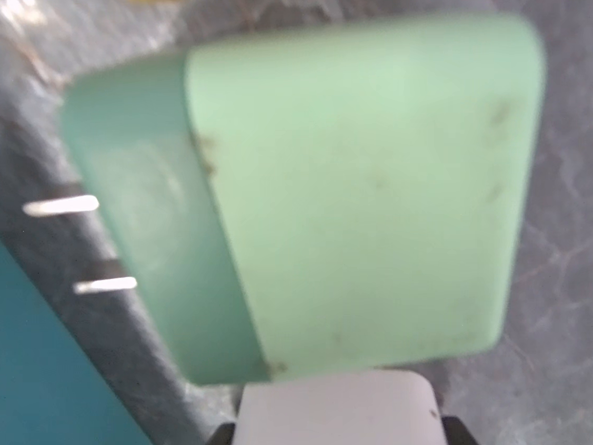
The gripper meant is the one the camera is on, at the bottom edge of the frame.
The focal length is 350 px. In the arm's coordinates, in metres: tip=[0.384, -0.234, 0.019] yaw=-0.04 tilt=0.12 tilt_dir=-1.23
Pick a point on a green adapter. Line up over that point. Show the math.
Green adapter: at (357, 201)
Spot straight below the gripper: (328, 417)
Gap right in the picture ≈ 0.002 m
Gap up in the picture ≈ 0.078 m
Picture right, in the arm's axes = (cos(yaw), sin(yaw)) = (cos(-0.04), sin(-0.04)) = (0.999, -0.040)
Picture up, in the arm's axes = (-sin(yaw), cos(yaw)) = (0.040, 0.999)
Move = gap right × picture right + gap up × picture up = 0.002 × (0.999, -0.040) + 0.078 × (0.040, 0.999) = (0.005, 0.078) m
Target = tip + move = (0.384, -0.234) + (0.005, 0.078) = (0.389, -0.156) m
Distance to move = √(0.005² + 0.078²) = 0.078 m
Lined up to begin with (within 0.02 m)? 0.078 ≥ 0.02, so no
